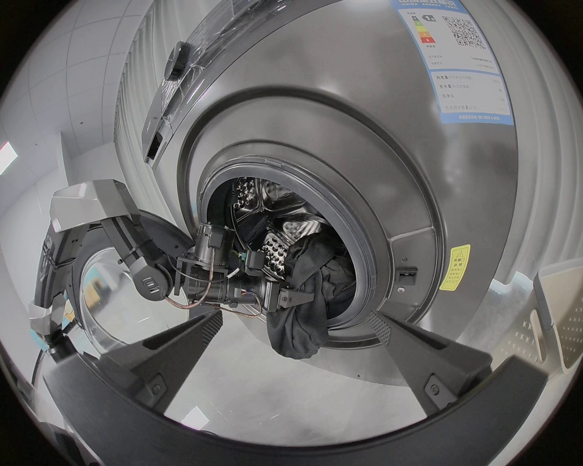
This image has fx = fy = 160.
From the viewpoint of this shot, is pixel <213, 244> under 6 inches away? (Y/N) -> N
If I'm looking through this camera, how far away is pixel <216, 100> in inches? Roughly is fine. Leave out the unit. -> 5
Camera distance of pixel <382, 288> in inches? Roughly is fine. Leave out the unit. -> 6
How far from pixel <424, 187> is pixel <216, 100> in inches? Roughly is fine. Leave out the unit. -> 8
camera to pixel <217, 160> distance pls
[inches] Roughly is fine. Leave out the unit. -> 7
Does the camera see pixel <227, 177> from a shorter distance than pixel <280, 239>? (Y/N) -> Y
